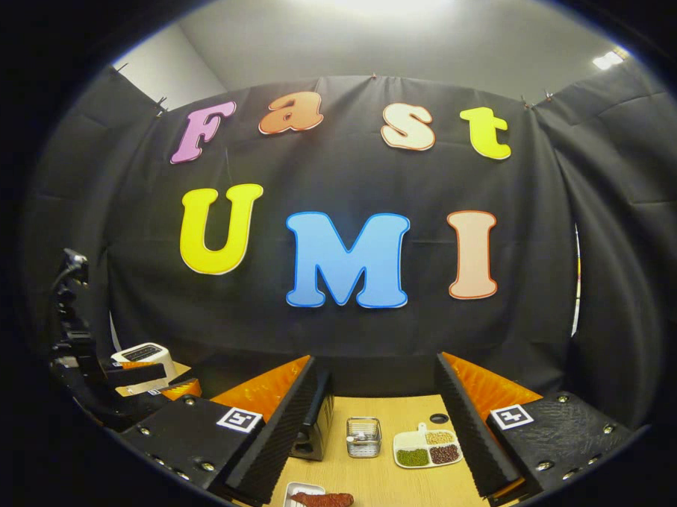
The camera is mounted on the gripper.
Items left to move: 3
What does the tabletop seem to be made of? It looks like light-coloured wood.
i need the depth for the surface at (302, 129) 691 millimeters
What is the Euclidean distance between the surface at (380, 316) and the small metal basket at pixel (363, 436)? 370 millimeters
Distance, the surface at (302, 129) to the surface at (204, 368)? 976 millimeters
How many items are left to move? 3 items
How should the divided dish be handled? Keep it level to avoid spills
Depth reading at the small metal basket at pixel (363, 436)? 389 millimeters
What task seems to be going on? Preparing or cooking food
